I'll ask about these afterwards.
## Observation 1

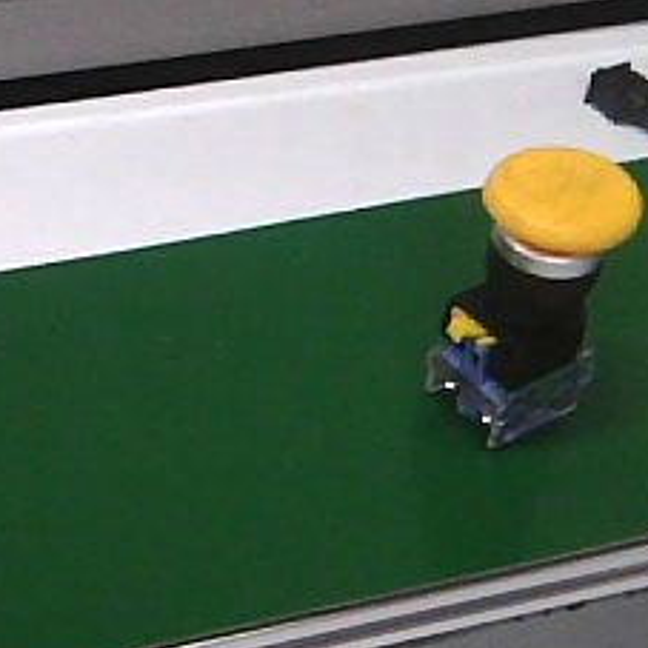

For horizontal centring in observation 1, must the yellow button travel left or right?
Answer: left
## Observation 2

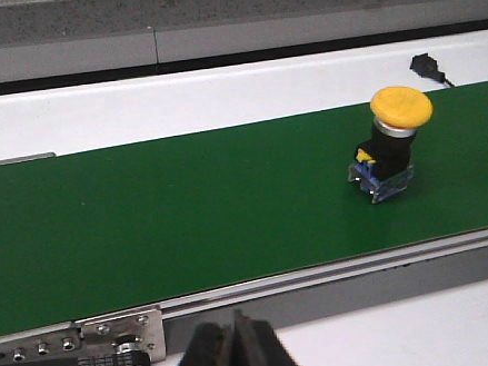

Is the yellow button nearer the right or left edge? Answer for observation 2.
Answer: right
